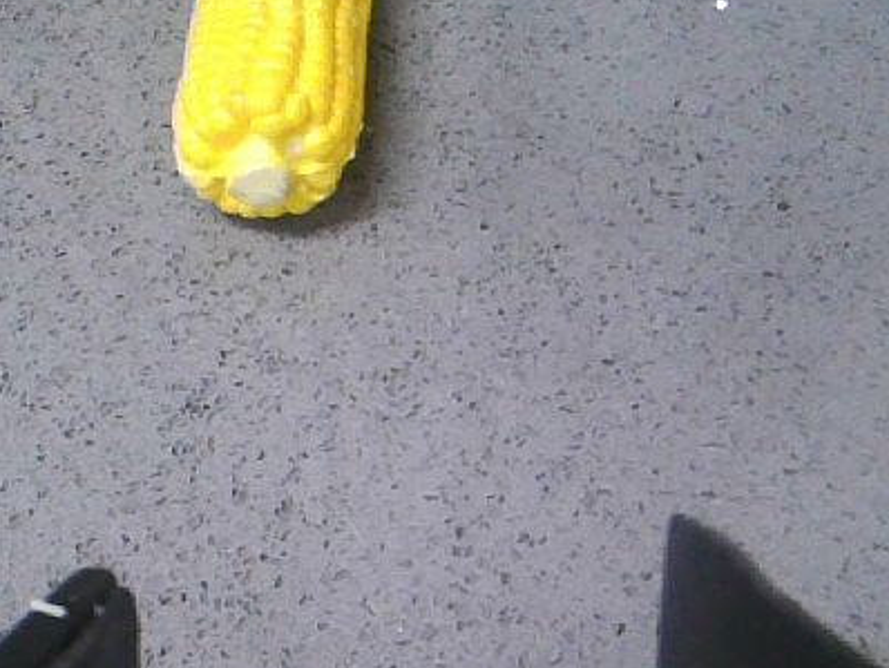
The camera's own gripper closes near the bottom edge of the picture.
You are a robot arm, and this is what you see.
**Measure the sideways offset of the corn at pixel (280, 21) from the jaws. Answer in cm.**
left: 3.0 cm

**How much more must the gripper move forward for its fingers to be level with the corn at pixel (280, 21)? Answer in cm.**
18.9 cm

